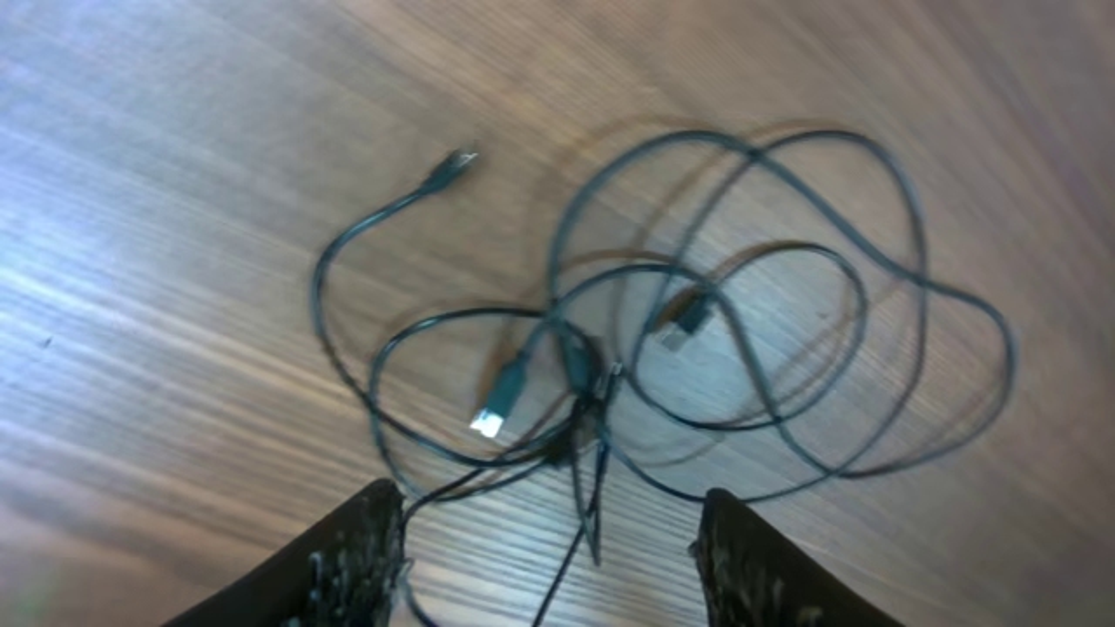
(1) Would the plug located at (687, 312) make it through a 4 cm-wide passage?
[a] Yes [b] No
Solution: a
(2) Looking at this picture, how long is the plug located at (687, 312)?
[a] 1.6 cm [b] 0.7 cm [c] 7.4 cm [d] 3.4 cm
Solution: d
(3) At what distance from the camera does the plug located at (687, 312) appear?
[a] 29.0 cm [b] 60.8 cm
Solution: a
